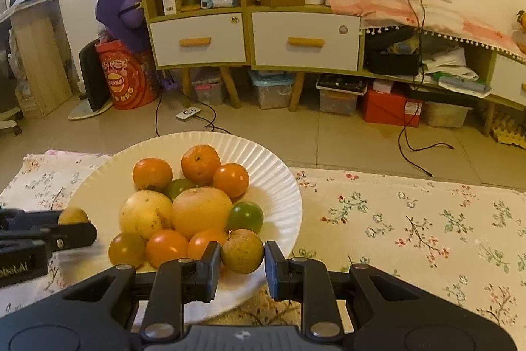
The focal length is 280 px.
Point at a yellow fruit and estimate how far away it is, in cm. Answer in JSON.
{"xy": [203, 208], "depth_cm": 21.1}
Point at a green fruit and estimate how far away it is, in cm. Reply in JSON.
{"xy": [245, 215], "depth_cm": 20.6}
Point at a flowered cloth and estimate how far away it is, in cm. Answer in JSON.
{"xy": [471, 246], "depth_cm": 19.7}
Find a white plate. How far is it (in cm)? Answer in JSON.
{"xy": [104, 191], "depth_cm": 25.9}
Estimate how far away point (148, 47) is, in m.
1.09
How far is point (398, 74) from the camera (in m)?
0.81
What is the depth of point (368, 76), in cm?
92.1
